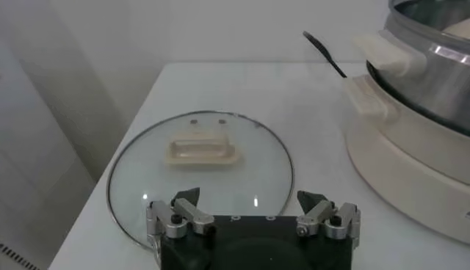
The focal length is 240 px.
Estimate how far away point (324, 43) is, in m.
0.61
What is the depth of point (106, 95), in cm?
72.1
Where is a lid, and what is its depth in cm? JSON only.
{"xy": [214, 151], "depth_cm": 35.3}
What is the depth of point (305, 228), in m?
0.15
